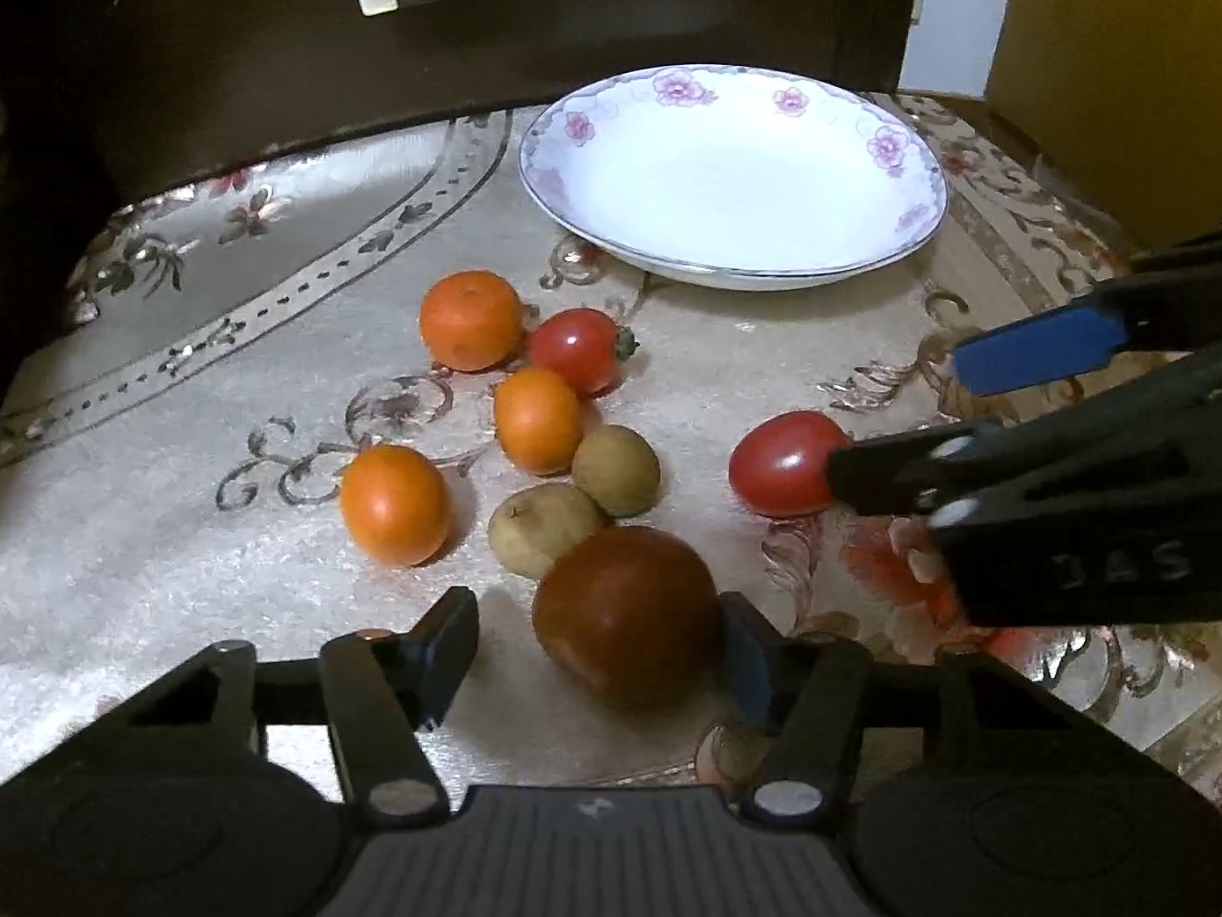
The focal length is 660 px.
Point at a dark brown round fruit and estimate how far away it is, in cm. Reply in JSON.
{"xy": [624, 608], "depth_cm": 13.6}
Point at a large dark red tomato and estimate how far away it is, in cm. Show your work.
Pixel: (781, 462)
Edge pixels: (769, 516), (802, 411)
Size in pixels = √((802 − 769)² + (516 − 411)²) = 110 px
True size ≈ 3.0 cm
Distance from the camera = focal length × true size / size in pixels = 660 × 3.0 / 110 = 18.0 cm
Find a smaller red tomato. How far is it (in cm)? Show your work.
Pixel: (585, 346)
Edge pixels: (544, 321), (619, 373)
Size in pixels = √((619 − 544)² + (373 − 321)²) = 91 px
True size ≈ 2.9 cm
Distance from the camera = focal length × true size / size in pixels = 660 × 2.9 / 91 = 21.0 cm
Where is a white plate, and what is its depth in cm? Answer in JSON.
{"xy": [698, 171], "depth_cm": 28.4}
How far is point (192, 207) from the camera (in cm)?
30.5
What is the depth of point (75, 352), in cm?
24.7
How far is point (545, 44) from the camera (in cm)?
30.5
